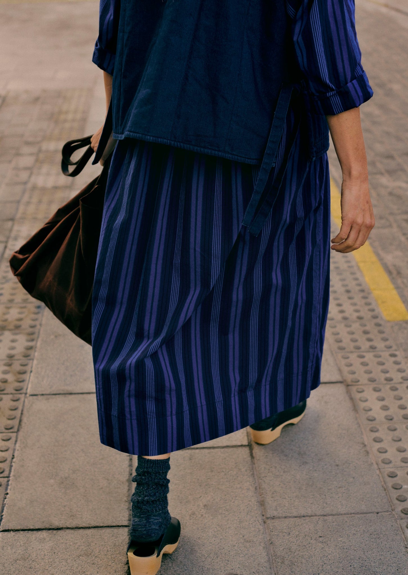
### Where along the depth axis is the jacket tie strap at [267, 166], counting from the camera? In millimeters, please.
1917 millimeters

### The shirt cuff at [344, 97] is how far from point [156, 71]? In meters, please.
0.379 meters

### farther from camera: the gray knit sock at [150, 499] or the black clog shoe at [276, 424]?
the black clog shoe

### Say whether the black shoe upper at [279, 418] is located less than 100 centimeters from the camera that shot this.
no

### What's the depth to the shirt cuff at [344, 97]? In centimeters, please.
186.6 centimeters

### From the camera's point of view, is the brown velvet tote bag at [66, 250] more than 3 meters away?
no

